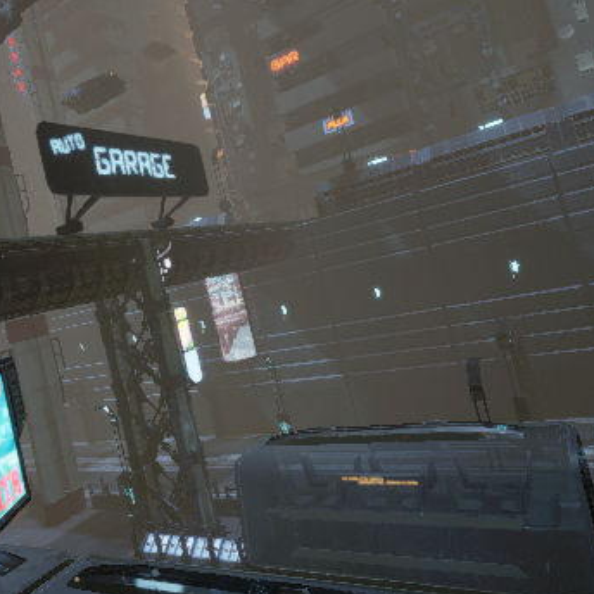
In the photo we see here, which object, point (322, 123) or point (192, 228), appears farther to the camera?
point (322, 123)

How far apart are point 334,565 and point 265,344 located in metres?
18.9

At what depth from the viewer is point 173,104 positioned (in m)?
58.4

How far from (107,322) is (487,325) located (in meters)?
18.2

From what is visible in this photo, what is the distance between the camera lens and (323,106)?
40706 millimetres

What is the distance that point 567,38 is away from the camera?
36.8 m

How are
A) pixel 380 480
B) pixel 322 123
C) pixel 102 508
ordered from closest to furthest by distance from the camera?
pixel 380 480, pixel 102 508, pixel 322 123

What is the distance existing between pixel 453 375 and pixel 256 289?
1175 cm

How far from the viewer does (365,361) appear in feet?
104

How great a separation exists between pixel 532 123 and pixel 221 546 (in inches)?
899

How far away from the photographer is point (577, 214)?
26.8 m

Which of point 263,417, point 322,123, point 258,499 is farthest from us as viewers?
point 322,123

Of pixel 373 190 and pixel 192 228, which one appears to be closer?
pixel 192 228

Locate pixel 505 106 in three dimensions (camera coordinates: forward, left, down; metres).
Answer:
(36.76, -12.70, -12.14)

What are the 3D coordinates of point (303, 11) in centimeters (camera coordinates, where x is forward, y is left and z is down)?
(3982, -28, -2102)

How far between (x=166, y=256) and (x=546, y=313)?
17.7 m

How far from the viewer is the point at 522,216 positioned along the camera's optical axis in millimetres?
27602

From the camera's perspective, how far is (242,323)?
33.8 metres

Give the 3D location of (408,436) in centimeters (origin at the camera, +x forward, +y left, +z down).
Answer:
(1402, -249, 324)

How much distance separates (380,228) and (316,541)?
17.4 metres

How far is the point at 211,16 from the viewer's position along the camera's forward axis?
44.5 meters

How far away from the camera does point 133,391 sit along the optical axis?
22471 millimetres

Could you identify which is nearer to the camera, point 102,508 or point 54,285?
point 54,285
